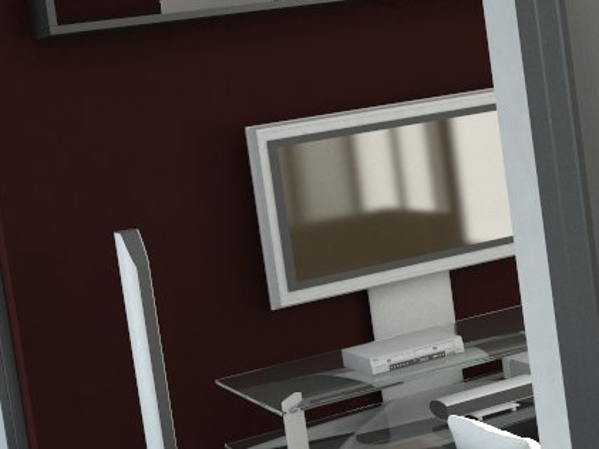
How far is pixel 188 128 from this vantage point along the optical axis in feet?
18.0

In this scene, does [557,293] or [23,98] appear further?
[23,98]

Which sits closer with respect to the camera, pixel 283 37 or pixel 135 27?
pixel 135 27

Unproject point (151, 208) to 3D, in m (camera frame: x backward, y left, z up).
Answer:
(-5.44, 0.64, 0.07)

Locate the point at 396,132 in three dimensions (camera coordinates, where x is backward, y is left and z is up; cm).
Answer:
(-568, -44, 42)

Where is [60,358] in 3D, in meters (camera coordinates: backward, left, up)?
(-5.32, 1.00, -0.56)

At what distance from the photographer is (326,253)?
5.57 meters

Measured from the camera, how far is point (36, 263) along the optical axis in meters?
5.25

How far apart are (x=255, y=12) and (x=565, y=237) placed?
14.4 ft

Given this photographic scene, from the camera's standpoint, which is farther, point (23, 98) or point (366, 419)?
point (366, 419)

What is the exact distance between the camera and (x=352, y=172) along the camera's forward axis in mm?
5599

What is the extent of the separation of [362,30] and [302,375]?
162 cm

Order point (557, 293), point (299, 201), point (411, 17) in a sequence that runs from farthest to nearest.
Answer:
1. point (411, 17)
2. point (299, 201)
3. point (557, 293)

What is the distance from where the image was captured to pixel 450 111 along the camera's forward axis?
5.79m

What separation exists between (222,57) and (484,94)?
125cm

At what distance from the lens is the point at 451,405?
532cm

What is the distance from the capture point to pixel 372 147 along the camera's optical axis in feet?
18.5

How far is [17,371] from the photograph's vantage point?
543 centimetres

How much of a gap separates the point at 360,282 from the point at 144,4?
155 centimetres

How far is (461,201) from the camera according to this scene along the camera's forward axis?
5.84 metres

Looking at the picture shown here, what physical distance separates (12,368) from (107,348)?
42 centimetres

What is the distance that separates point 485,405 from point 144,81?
2.01 m

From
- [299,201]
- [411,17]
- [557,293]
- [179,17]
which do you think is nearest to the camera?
[557,293]
